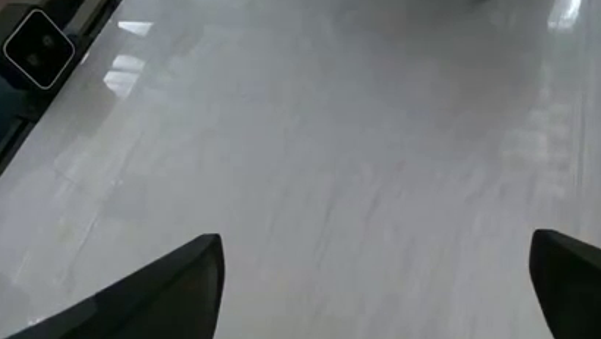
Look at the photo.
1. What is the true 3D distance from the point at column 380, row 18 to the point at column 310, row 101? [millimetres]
88 millimetres.
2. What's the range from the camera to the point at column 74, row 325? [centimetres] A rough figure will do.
7 centimetres.
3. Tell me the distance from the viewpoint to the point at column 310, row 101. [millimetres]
327 millimetres.
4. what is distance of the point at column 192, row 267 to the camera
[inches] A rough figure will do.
3 inches.
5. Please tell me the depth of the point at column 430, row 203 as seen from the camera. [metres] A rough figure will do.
0.27 metres.
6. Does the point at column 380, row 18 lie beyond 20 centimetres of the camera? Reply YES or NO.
YES.
